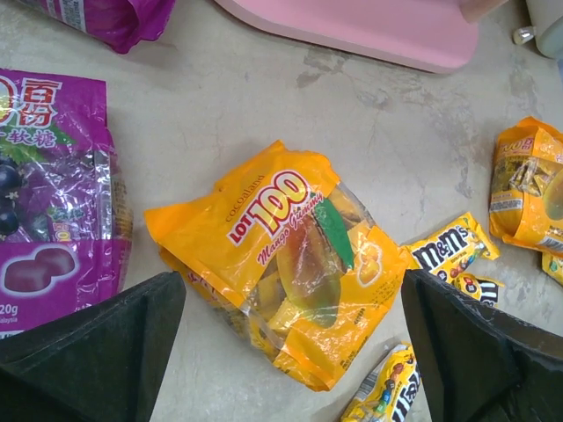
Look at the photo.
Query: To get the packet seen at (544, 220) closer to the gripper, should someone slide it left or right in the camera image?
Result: left
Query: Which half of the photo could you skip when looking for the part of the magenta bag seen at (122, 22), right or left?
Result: right
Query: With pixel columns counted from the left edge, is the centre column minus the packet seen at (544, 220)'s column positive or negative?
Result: negative
